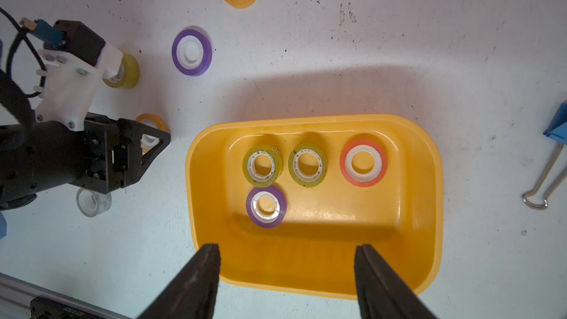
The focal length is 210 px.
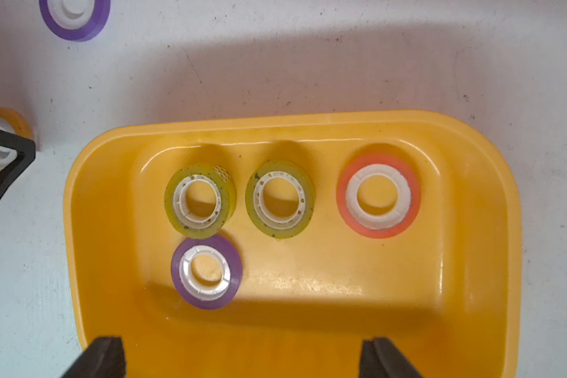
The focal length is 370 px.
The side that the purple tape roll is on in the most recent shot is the left.
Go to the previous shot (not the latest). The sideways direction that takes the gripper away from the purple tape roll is right.
